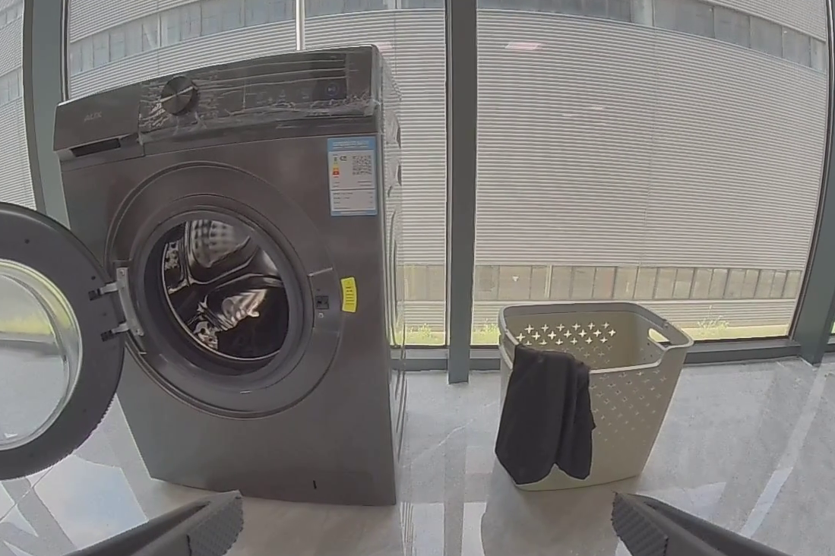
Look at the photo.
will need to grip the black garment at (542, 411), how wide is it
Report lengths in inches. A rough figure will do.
7in

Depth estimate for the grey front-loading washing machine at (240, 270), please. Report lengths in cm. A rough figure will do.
69cm

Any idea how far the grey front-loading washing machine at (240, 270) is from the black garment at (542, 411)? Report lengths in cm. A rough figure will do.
60cm

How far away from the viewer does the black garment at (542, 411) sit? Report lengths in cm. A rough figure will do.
66cm

